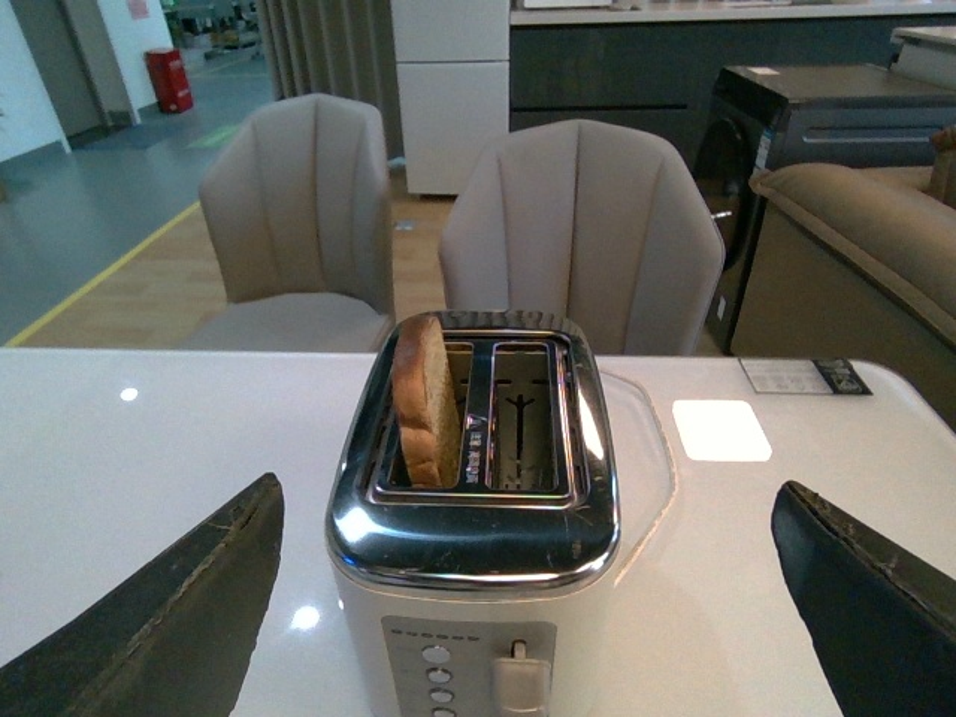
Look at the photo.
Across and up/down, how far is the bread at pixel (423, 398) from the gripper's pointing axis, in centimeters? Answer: Left: 3.9cm, down: 11.2cm.
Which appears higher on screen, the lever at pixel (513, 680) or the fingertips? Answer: The fingertips.
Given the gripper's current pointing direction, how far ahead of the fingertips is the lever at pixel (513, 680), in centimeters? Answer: ~10.1cm.
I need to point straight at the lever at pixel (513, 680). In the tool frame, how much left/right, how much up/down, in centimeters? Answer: Right: 0.9cm, down: 21.5cm.
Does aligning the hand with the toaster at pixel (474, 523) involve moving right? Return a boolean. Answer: False
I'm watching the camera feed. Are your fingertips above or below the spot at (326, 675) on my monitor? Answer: Above.
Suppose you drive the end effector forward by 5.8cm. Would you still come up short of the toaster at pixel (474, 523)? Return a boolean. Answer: True
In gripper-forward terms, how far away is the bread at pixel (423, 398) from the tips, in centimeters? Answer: ~20.1cm.
